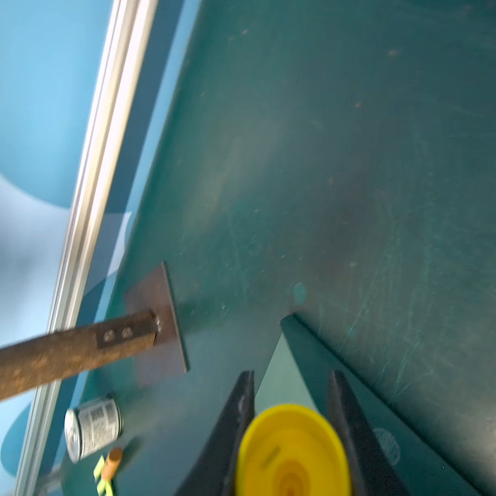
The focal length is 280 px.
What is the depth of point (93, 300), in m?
0.502
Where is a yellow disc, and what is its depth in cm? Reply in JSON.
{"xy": [292, 455], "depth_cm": 6.9}
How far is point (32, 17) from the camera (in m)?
0.295
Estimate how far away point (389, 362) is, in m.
0.205
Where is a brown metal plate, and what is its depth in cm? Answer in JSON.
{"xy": [159, 364], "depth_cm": 40.6}
